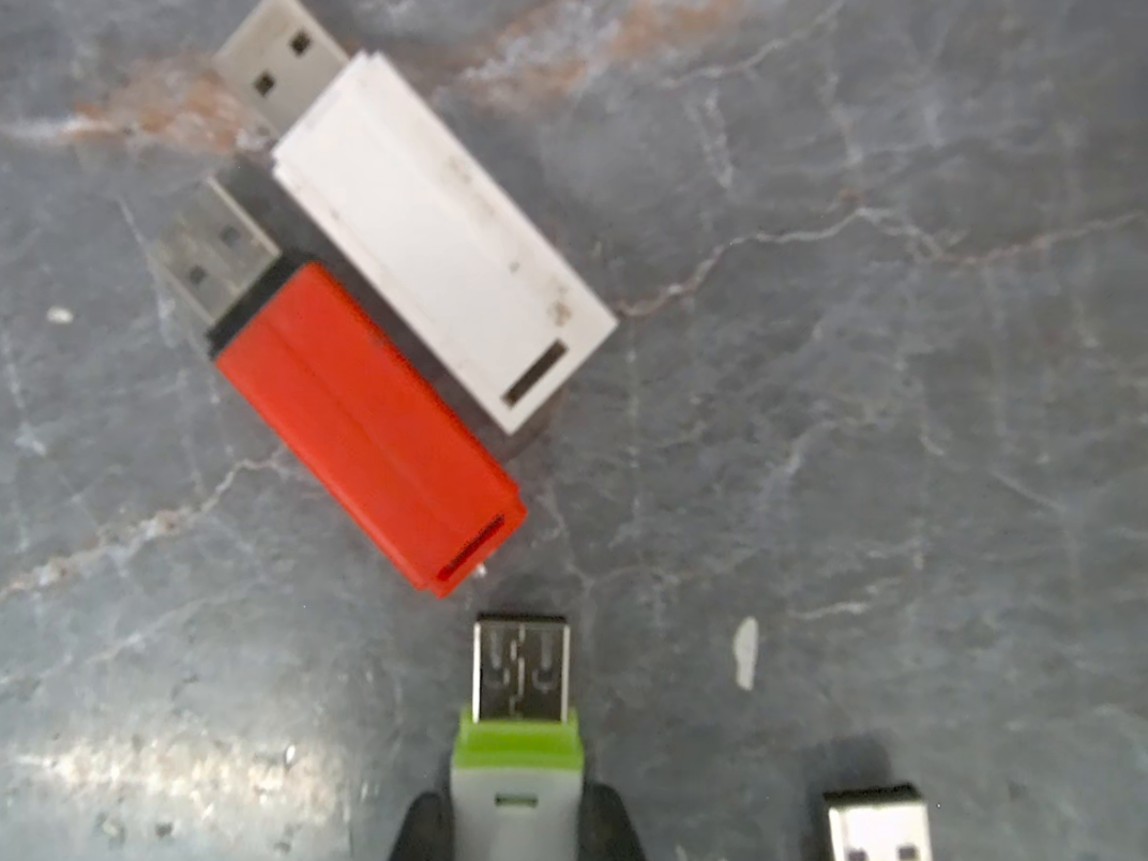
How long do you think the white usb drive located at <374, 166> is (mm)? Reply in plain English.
It's about 54 millimetres long.
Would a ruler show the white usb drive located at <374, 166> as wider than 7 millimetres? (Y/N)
Y
